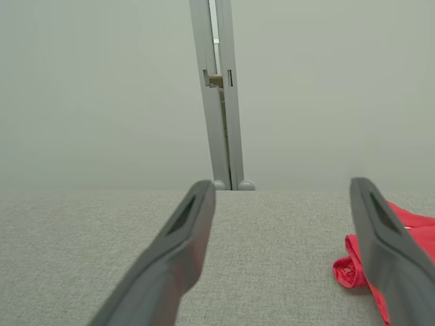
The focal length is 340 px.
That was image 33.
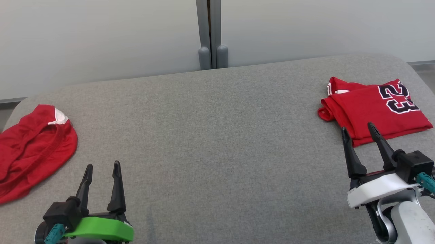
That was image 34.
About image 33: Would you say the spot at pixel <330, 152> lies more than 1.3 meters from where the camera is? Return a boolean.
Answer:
False
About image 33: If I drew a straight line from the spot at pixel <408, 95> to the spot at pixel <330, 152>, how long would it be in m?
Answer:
About 0.20 meters.
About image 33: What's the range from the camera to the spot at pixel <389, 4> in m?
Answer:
About 0.60 meters.
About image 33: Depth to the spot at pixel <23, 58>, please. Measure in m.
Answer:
About 0.84 meters.
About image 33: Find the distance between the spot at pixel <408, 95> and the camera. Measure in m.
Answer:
About 0.65 meters.
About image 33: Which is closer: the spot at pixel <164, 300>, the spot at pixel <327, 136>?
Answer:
The spot at pixel <164, 300>.
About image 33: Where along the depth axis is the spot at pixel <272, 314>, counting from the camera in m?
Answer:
About 0.28 meters.
